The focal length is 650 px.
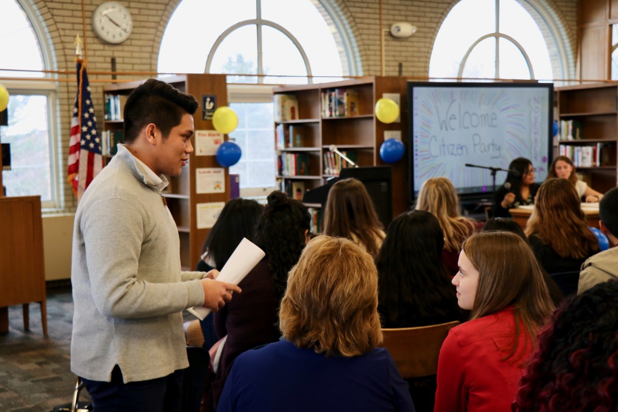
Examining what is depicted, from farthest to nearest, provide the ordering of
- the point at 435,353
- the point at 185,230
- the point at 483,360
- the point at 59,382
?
the point at 185,230 > the point at 59,382 > the point at 435,353 > the point at 483,360

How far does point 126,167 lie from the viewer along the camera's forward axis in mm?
1780

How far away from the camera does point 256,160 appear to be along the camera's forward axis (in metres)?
9.42

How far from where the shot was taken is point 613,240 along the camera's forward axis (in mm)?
2785

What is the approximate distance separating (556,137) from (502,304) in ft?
29.3

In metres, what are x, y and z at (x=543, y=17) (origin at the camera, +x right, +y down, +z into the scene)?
(4.35, -3.49, 11.96)

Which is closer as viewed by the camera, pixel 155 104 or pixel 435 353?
pixel 155 104

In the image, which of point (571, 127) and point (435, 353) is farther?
point (571, 127)

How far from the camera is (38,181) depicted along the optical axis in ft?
25.7

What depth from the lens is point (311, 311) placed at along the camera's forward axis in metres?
1.43

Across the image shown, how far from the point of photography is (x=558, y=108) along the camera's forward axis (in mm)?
10047

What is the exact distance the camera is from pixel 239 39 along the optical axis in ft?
30.1

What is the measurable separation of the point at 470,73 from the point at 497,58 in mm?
706

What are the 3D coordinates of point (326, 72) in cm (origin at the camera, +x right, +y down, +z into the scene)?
(27, -206, 995)

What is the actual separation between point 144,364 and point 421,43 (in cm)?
950

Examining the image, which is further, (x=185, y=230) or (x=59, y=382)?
(x=185, y=230)

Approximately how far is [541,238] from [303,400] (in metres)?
2.52

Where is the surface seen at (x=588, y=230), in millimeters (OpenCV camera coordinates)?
(1518, 136, 3504)

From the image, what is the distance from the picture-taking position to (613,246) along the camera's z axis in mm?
2871

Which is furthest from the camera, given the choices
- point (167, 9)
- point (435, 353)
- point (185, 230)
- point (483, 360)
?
point (167, 9)

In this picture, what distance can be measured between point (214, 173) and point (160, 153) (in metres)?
4.57

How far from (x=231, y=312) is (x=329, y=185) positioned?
129 inches

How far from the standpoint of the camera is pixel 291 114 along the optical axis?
8.39m
